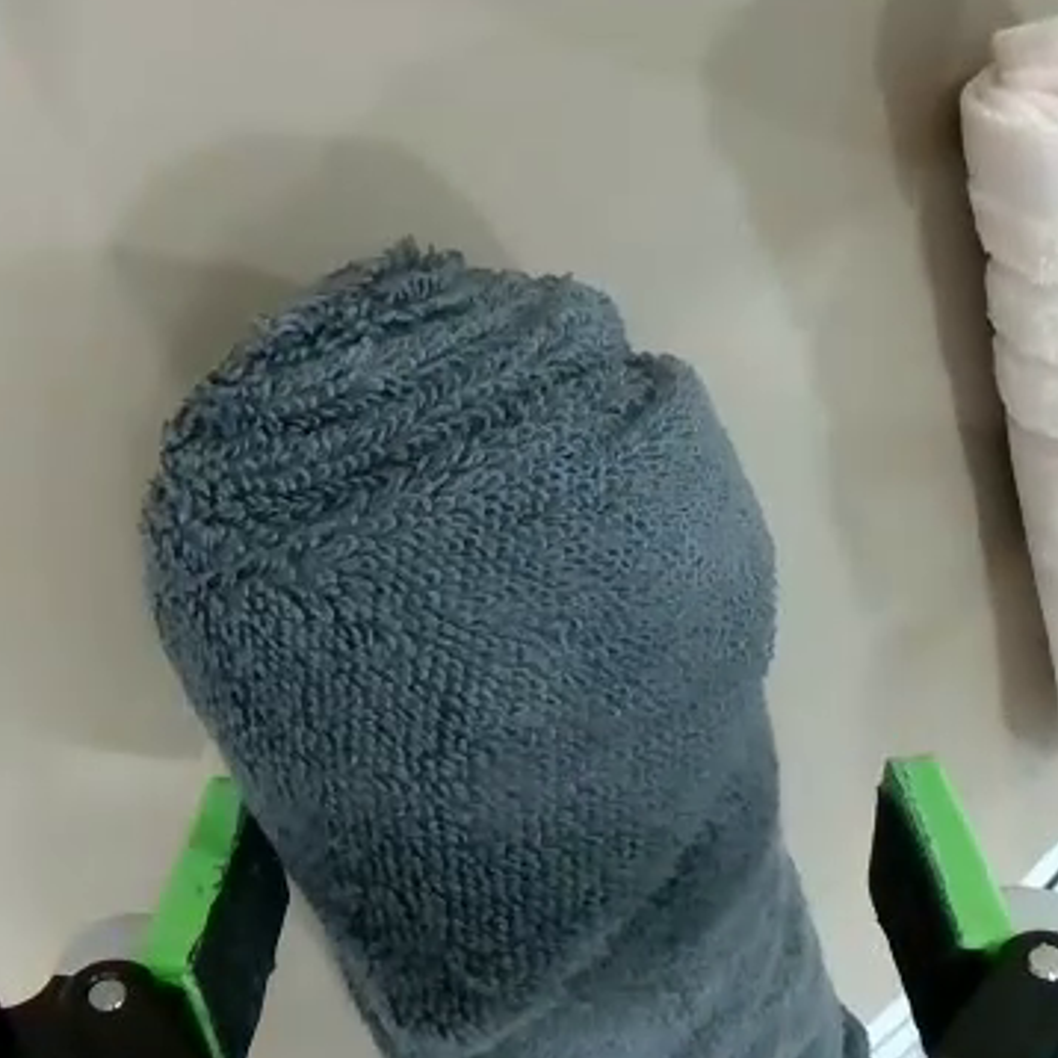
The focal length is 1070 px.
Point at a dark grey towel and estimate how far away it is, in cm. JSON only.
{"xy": [459, 551], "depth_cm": 10.5}
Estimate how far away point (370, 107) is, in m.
0.16
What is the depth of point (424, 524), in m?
0.10
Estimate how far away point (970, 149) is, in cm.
20.4
